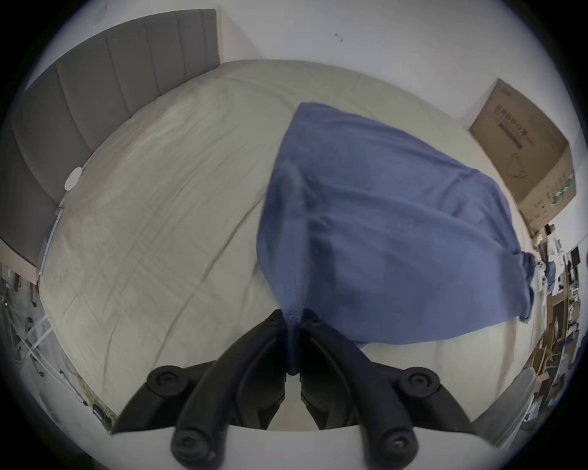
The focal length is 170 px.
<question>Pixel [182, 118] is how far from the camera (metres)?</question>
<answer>around 0.236m</answer>
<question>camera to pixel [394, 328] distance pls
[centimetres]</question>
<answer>around 13.1cm</answer>
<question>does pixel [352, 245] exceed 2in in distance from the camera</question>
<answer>yes</answer>
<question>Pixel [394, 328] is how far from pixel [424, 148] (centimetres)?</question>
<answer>around 30.4cm</answer>
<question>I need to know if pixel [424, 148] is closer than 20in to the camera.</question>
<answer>yes</answer>
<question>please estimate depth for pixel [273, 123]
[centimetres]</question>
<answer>around 21.8cm</answer>
